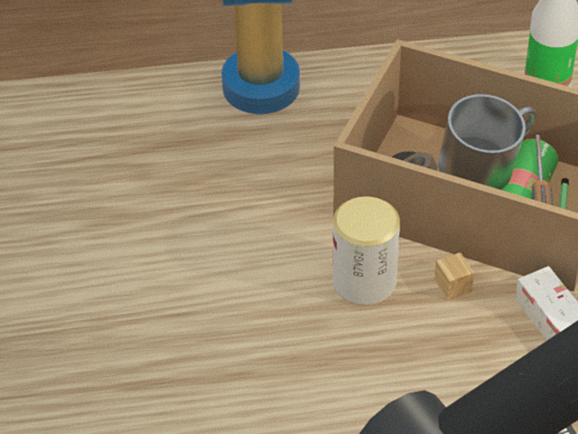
the block at pixel <453, 276> compared to pixel <433, 400>, nearer:
pixel <433, 400>
the can at pixel <365, 250> to pixel <274, 111> dist:
0.35 meters
camera range to the can at pixel <365, 250>:
1.71 meters
the block at pixel <453, 276> to the mug at pixel <484, 132> straight line:
0.20 meters
